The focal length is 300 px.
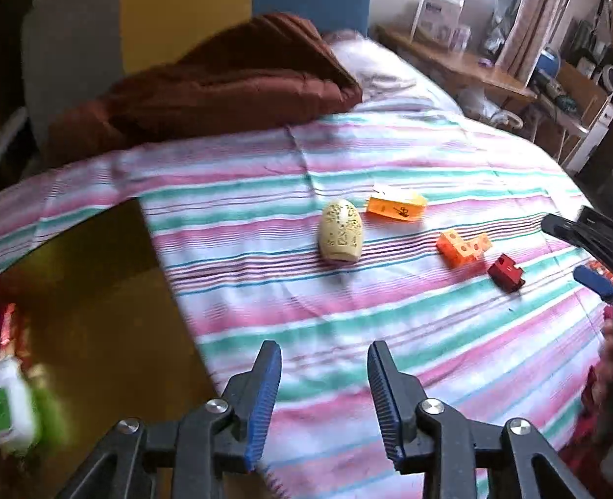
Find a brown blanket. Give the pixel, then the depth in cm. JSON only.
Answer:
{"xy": [212, 78], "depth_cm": 39.2}

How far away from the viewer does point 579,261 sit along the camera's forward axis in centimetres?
33.4

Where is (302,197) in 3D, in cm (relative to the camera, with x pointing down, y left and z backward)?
(-5.7, 0.5, -33.1)

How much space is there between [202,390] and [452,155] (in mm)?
467

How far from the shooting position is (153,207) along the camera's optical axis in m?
0.298

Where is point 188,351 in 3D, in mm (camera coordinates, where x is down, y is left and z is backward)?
(78, 94, -215)

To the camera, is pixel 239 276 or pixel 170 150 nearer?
pixel 239 276

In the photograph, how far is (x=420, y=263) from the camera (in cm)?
29.6

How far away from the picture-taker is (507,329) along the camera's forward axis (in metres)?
0.256

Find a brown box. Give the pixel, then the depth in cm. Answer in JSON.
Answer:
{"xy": [99, 309], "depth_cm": 22.5}

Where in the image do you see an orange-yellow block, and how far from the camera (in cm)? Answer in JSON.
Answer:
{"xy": [396, 205], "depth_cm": 31.7}

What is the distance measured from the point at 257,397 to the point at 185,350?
0.161 metres

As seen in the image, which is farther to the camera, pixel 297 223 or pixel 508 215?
pixel 508 215

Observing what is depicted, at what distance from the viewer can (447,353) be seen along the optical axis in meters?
0.237

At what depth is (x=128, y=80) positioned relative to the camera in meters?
0.473

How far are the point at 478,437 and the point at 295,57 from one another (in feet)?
1.716

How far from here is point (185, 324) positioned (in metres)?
0.228

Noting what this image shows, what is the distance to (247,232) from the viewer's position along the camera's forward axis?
29.4cm

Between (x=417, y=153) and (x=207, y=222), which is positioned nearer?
(x=207, y=222)

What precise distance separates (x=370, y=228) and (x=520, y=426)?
271mm
